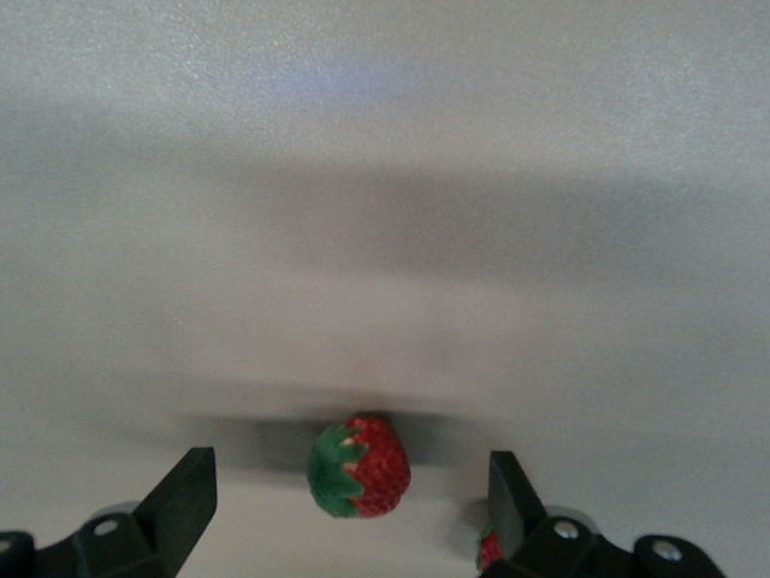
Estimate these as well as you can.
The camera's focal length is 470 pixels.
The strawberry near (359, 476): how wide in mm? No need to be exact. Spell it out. thirty millimetres
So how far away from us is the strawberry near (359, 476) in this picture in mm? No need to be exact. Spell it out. one hundred thirty-six millimetres
